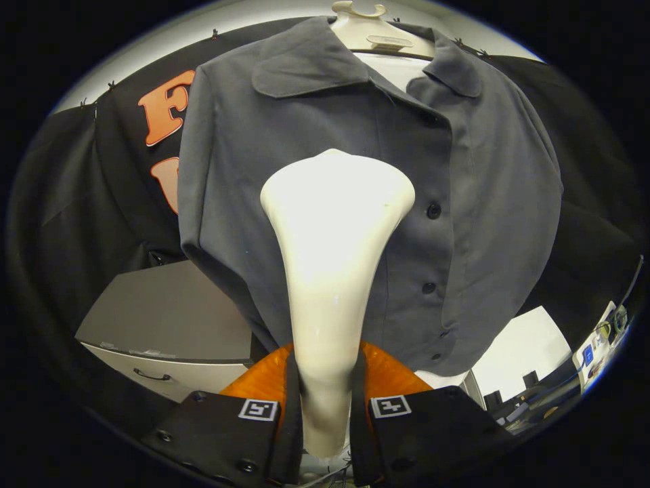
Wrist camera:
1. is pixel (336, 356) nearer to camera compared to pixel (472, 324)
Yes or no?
Yes
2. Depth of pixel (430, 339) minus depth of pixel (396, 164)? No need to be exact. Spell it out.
One hundred one millimetres
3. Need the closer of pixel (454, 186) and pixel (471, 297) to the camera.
Pixel (454, 186)
